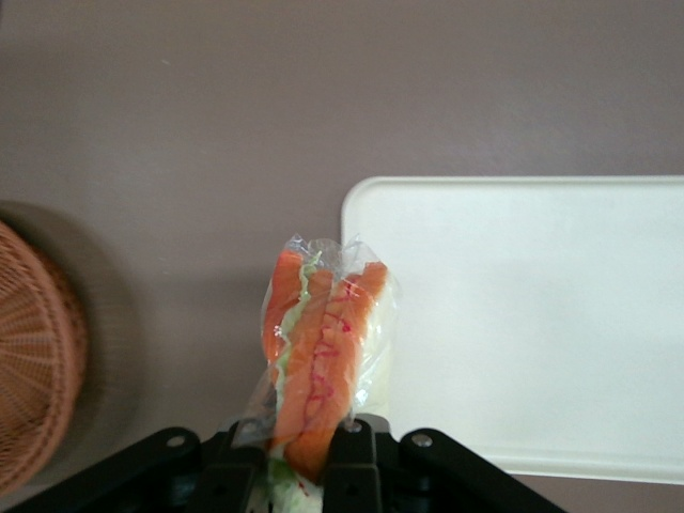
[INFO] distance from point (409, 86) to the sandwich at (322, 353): 302mm
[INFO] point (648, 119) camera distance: 345mm
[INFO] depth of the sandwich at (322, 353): 130mm
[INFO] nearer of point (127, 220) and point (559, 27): point (559, 27)
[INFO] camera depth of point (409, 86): 362mm
